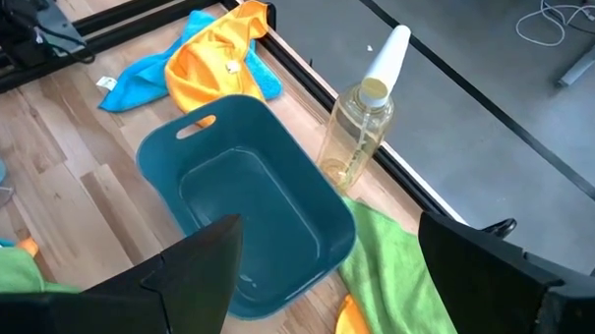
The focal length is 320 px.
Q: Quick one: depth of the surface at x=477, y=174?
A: 1.61 metres
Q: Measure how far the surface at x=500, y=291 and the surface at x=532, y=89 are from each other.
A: 2.37 metres
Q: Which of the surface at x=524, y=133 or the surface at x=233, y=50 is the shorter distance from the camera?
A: the surface at x=233, y=50
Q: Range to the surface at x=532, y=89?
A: 1.91 metres
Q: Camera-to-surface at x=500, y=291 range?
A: 0.07 metres
